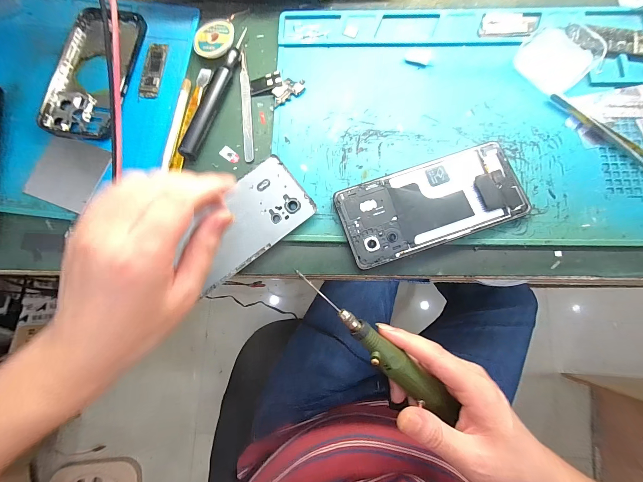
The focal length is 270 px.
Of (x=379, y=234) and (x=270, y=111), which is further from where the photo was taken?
(x=270, y=111)

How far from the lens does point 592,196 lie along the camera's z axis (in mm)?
250

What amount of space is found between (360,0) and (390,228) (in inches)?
10.25

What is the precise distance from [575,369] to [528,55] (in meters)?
1.110

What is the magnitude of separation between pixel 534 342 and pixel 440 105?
1.114 metres

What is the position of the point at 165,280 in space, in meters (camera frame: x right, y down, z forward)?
(-0.092, 0.023, 0.161)

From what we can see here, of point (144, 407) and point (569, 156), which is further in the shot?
point (144, 407)

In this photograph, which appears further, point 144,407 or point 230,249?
point 144,407

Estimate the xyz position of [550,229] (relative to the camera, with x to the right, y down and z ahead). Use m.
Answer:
(0.205, -0.011, 0.245)

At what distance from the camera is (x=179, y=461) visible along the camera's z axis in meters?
0.931

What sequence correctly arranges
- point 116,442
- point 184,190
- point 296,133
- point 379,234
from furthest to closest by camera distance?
point 116,442
point 296,133
point 379,234
point 184,190

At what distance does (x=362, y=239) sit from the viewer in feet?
0.787

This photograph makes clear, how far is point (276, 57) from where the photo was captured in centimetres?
28.8

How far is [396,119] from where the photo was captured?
0.271 m

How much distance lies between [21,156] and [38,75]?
9.5 centimetres

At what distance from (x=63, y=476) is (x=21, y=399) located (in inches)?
48.96

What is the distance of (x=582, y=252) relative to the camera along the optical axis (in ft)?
0.790

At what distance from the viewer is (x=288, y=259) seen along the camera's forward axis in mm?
252

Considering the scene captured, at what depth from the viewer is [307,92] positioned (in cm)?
27.7

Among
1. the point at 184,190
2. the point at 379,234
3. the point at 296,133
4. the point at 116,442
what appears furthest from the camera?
the point at 116,442

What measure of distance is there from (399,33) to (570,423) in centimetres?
116.9

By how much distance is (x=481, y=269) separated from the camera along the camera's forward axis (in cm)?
24.3

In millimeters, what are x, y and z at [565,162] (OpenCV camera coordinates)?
(228, -73, 255)
